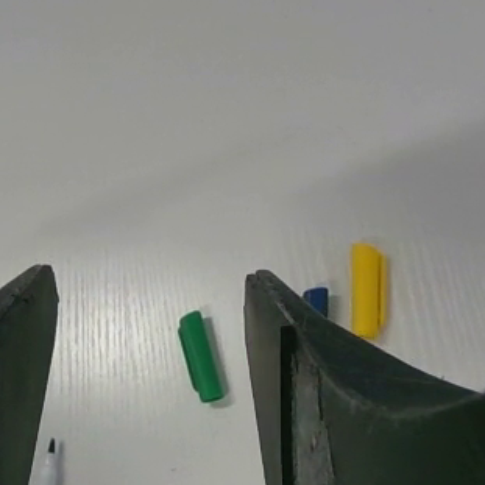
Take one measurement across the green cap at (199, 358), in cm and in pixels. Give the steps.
Real span ≈ 4.2 cm
Edges: (187, 314), (211, 402)
Span in the image = √((211 - 187)² + (402 - 314)²) = 91 px
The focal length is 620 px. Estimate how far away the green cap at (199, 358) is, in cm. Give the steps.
Distance from the camera = focal length · real span / span in the image = 620 · 4.2 / 91 = 28.6 cm
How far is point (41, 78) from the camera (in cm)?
40.8
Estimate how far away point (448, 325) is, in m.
0.26
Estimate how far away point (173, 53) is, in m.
0.37
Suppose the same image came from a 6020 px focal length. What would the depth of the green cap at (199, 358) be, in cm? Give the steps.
Distance from the camera = focal length · real span / span in the image = 6020 · 4.2 / 91 = 277.8 cm
